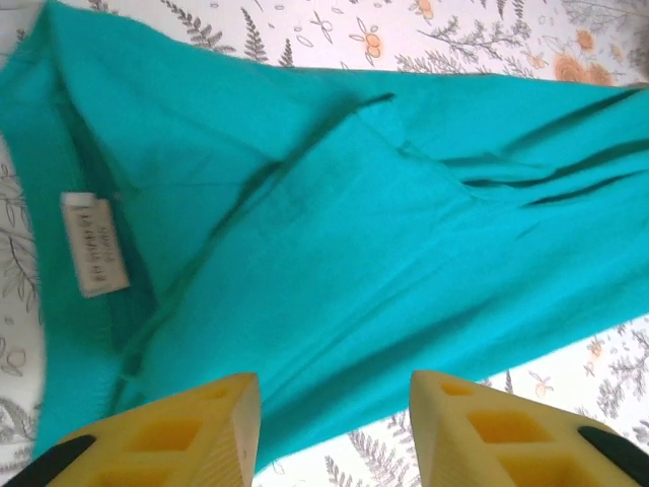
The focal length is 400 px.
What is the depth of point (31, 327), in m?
0.147
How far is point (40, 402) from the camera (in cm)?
14.3
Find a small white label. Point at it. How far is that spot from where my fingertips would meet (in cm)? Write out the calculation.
Where the fingertips would meet: pixel (335, 388), depth ≈ 9.4 cm
Small white label: pixel (93, 244), depth ≈ 15.6 cm
Ahead = object depth - fingertip depth = 15.6 - 9.4 = 6.2 cm
Right of the fingertips ≈ -9.5 cm
Down from the fingertips ≈ -3.4 cm
Straight-line distance = sqrt(ahead^2 + right^2 + down^2) = sqrt(6.2^2 + (-9.5)^2 + (-3.4)^2) = 11.8 cm
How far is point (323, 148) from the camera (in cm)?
19.1
